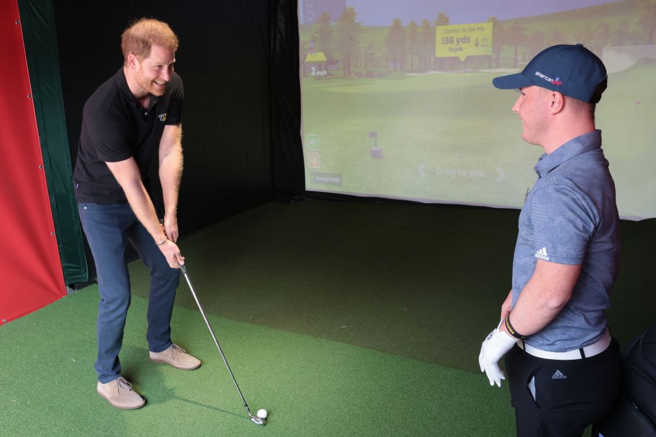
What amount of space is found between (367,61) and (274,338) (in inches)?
139

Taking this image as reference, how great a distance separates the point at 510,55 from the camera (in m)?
4.84

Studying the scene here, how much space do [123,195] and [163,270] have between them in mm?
377

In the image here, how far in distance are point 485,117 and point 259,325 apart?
324cm

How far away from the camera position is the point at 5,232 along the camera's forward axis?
291 cm

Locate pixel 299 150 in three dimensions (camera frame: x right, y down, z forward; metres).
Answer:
(-0.31, -0.74, 5.71)

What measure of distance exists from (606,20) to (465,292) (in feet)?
9.56

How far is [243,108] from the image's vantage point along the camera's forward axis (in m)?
5.15

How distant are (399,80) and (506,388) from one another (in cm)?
372

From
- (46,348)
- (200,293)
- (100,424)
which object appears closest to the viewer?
(100,424)

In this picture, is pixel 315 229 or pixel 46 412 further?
pixel 315 229

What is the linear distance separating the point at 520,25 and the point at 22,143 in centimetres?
413

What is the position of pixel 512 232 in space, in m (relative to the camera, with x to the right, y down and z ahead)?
(1.57, 0.12, 4.47)

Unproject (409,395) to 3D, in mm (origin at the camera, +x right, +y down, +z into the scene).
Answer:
(344, 752, 2215)

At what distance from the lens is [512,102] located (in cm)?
482

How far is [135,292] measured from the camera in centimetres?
333

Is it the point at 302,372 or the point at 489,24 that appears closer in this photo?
the point at 302,372

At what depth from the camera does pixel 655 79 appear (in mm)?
4406

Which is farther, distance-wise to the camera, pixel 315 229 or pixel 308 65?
pixel 308 65

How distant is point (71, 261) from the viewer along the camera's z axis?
3.31m

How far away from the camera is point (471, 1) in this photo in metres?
4.87

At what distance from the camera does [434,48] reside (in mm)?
5086

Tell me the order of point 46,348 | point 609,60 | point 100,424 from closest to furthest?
1. point 100,424
2. point 46,348
3. point 609,60
